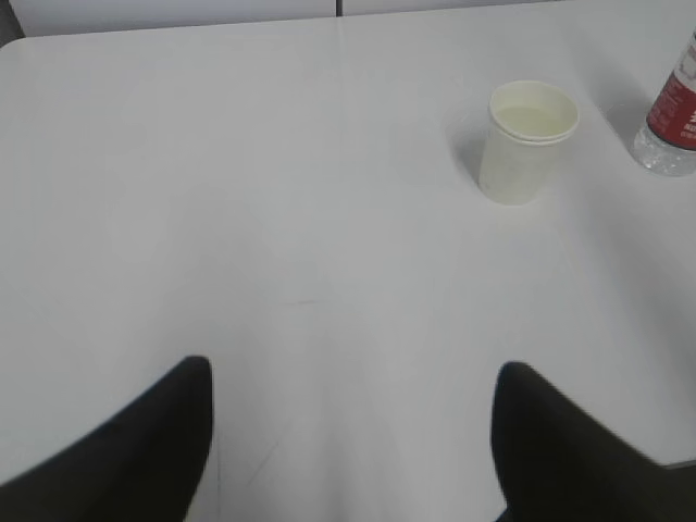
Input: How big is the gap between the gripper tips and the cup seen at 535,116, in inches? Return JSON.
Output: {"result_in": 13.5}
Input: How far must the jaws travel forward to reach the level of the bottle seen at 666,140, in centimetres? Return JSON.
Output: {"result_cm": 34.9}
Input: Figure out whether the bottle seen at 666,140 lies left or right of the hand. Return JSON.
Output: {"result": "right"}
